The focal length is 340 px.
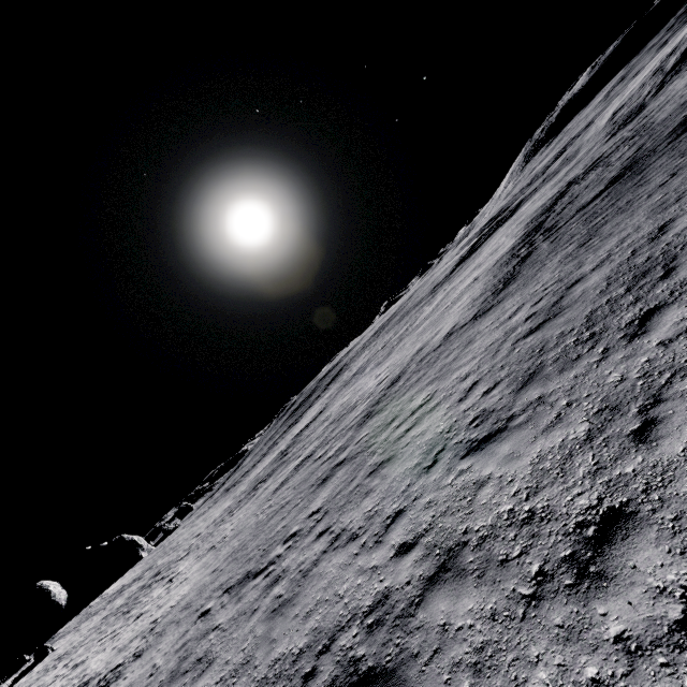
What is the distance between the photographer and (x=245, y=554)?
13672 millimetres

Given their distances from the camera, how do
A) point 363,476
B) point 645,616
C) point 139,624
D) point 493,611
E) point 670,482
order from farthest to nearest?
point 139,624 > point 363,476 > point 493,611 > point 670,482 > point 645,616

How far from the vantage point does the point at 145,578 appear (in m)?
37.5

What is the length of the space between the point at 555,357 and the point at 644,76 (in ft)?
142

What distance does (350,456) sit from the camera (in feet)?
43.6

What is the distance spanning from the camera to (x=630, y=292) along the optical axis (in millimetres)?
6855

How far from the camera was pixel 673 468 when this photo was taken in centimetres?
346

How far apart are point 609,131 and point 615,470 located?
37397 millimetres

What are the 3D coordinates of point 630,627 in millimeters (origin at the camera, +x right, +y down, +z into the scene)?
(2287, 2262, 2736)

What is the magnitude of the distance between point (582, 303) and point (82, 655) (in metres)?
34.2

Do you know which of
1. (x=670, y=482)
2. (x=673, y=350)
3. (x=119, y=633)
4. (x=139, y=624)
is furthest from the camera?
(x=119, y=633)

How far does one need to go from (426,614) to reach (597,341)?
542 cm

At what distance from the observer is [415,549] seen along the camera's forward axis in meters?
5.59

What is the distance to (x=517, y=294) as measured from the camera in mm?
12734

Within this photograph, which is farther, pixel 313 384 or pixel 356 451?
pixel 313 384

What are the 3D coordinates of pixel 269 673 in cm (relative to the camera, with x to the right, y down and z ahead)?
(-128, 573, 596)

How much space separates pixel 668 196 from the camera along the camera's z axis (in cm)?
947

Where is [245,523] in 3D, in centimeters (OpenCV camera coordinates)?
(-558, 1021, 1950)

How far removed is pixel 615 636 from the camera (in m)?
2.77

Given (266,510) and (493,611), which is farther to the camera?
(266,510)

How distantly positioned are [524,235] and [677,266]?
1611cm

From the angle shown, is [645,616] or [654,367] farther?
[654,367]

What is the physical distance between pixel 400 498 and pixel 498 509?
9.34ft
